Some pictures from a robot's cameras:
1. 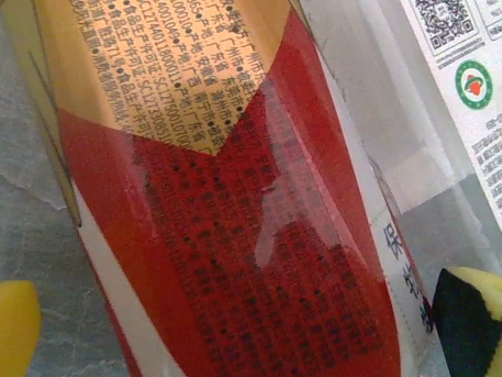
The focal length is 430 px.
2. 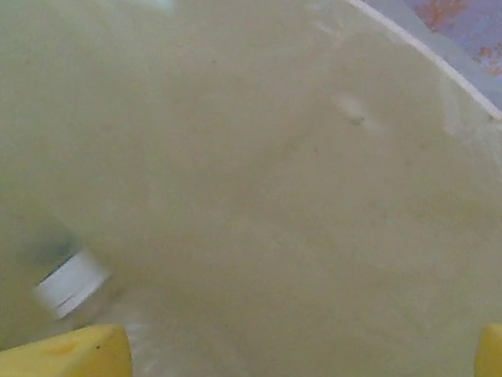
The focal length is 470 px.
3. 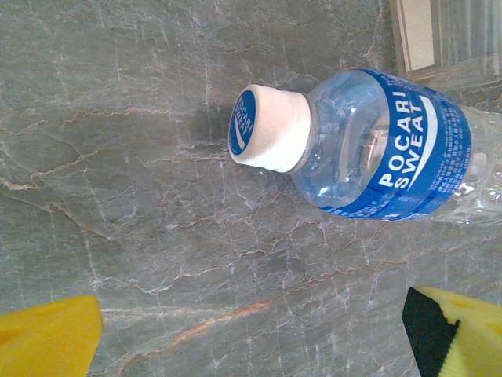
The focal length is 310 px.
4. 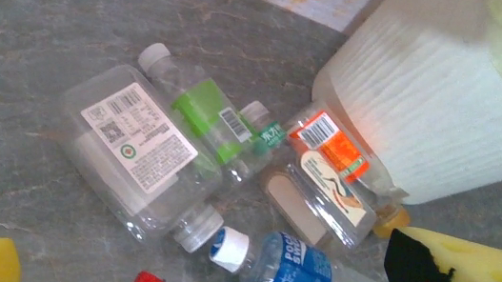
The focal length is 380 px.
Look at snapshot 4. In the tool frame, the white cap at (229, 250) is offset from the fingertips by 2 centimeters right, 15 centimeters down and 15 centimeters forward.
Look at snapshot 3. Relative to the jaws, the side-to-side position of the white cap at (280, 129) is 1 centimeter right.
